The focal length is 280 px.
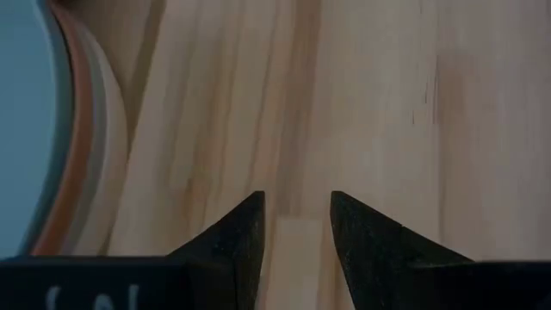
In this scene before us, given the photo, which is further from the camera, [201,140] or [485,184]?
[201,140]

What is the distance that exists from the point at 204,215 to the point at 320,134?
0.14 meters

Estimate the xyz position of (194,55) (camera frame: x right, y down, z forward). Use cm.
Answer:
(-9.5, -11.7, 31.7)

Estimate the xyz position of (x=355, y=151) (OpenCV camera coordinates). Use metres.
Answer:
(0.071, -0.006, 0.255)

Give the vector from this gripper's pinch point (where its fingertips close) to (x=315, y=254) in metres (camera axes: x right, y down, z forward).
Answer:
(0.023, 0.065, 0.133)

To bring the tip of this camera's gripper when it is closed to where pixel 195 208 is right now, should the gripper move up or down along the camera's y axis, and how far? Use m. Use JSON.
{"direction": "down", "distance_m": 0.032}

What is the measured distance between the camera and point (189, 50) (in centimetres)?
32.0

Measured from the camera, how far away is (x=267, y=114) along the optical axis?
28.1cm

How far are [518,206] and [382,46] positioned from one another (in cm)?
17.9

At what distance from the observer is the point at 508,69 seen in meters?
0.24

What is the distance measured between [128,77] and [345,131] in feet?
0.86

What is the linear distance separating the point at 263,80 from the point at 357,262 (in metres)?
0.24

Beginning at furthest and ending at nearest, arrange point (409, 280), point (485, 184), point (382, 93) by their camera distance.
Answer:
point (382, 93) > point (485, 184) > point (409, 280)

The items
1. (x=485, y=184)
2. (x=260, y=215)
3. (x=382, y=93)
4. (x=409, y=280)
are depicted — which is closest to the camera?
(x=409, y=280)

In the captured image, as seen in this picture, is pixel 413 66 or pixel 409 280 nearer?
pixel 409 280

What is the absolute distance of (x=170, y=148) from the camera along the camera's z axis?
297mm

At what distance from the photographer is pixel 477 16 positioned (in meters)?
0.26

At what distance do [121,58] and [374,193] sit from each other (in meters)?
0.33

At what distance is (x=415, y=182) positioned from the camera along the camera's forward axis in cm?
23.8

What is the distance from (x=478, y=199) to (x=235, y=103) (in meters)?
0.24

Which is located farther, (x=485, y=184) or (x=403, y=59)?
(x=403, y=59)

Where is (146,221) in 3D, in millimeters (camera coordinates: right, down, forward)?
(-134, 66, 284)

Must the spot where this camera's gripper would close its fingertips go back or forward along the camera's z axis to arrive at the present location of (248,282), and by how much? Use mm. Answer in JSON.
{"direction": "back", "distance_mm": 37}

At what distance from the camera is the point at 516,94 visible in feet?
0.77

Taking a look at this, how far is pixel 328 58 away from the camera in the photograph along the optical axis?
0.28 meters

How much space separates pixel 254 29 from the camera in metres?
0.31

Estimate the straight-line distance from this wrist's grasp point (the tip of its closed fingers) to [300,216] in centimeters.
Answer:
14.7
